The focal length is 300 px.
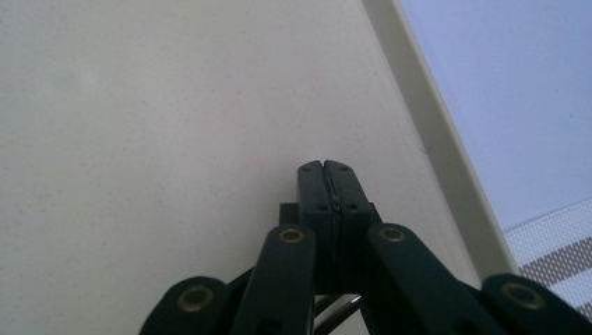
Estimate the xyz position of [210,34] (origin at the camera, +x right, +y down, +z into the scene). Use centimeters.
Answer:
(-3.5, -5.6, 12.5)

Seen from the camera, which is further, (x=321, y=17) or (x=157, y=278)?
(x=321, y=17)

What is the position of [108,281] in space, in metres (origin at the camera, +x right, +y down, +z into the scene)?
(-0.063, 0.038, 0.101)

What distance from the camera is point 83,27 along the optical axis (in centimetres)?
11.9

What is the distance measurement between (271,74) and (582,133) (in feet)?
0.48

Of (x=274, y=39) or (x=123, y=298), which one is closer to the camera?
(x=123, y=298)

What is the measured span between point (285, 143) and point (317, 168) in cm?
2.9

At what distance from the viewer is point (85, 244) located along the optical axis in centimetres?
10.2

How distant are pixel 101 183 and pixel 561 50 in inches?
8.56

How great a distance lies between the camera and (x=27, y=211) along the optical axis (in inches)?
4.02

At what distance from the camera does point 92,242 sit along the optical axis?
4.05 inches

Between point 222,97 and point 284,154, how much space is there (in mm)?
33

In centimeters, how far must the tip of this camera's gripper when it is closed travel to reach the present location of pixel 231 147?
3.7

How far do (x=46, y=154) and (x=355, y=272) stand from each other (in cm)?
11.2

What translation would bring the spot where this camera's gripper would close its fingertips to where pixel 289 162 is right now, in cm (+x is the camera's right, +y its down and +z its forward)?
(-1.1, -1.0, 0.5)

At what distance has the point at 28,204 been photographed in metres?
0.10

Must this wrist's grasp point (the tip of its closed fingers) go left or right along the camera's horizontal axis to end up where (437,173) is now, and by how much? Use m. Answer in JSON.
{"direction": "right", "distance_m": 0.049}

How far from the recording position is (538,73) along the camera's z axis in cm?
14.6

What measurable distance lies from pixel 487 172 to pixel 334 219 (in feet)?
0.30

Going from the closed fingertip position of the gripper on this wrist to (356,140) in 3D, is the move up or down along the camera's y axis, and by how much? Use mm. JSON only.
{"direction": "up", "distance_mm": 20}

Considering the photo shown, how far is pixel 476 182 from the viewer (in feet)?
0.37

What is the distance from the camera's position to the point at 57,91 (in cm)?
11.2

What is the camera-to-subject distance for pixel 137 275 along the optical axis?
0.10 m

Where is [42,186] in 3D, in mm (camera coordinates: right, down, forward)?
(-88, 6, 104)
